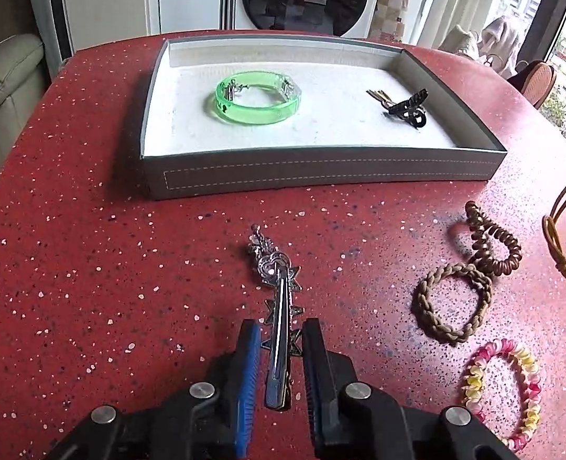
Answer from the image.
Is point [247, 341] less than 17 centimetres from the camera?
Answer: Yes.
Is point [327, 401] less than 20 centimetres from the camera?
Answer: Yes.
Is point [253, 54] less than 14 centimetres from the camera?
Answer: No.
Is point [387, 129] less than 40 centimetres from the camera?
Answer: Yes.
